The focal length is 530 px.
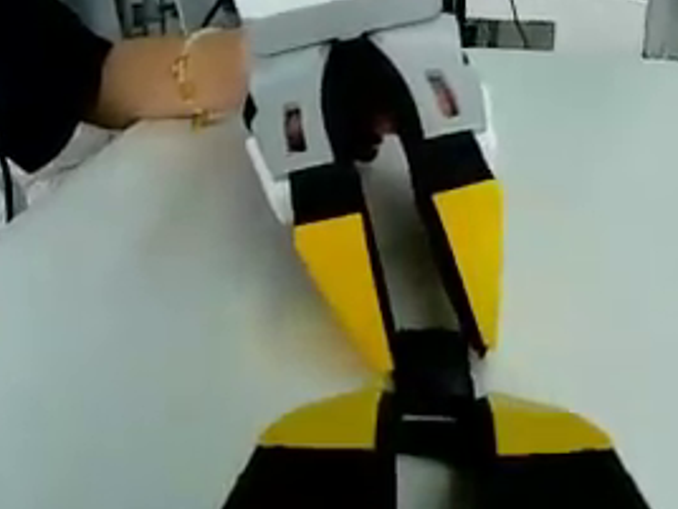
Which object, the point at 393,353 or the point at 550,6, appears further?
the point at 550,6

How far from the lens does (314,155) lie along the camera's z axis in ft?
0.55

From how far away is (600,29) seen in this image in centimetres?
162.9

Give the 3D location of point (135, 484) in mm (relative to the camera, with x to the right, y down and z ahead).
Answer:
(-66, 74, 144)

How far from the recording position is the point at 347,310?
0.16 metres

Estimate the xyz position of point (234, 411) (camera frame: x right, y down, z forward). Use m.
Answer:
(-0.037, 0.053, 0.168)

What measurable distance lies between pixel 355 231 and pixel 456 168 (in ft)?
0.12

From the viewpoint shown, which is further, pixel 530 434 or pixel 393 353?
pixel 393 353

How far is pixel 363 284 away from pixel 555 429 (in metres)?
0.07

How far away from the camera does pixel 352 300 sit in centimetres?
15.6

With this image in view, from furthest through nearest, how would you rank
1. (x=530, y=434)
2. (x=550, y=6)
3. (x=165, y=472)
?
(x=550, y=6) → (x=165, y=472) → (x=530, y=434)

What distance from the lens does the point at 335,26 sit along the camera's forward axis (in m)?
0.17

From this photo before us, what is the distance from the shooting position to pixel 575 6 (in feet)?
5.29

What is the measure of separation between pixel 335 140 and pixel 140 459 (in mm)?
126

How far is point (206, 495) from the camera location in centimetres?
14.1

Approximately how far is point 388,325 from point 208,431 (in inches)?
2.74

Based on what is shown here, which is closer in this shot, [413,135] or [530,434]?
[530,434]

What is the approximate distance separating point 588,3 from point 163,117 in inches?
70.79

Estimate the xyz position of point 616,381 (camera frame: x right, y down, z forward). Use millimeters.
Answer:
(87, 45, 150)

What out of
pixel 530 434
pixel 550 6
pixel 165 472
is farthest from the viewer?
pixel 550 6

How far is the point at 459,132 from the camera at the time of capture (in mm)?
156

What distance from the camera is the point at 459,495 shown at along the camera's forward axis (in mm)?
117

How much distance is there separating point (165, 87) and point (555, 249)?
29.8cm
